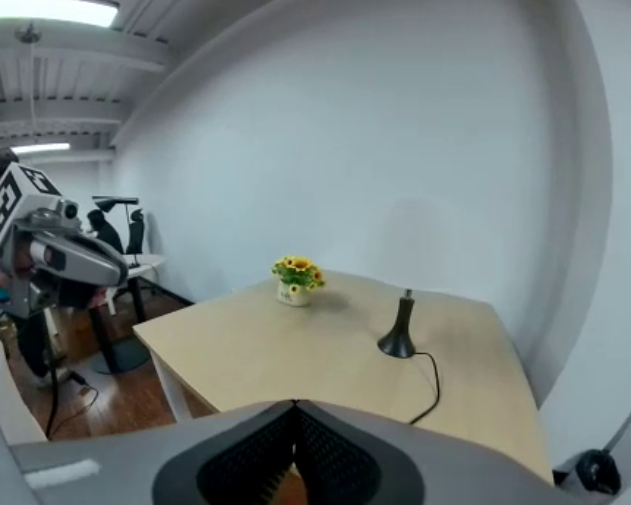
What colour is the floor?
Reddish brown
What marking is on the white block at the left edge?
Black-and-white square marker patterns
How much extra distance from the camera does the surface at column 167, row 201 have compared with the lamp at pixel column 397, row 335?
Around 5.2 feet deeper.
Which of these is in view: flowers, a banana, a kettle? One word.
Flowers
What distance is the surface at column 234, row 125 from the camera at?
It's roughly 4.8 feet from the lens.
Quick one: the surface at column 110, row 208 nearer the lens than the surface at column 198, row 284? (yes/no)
yes
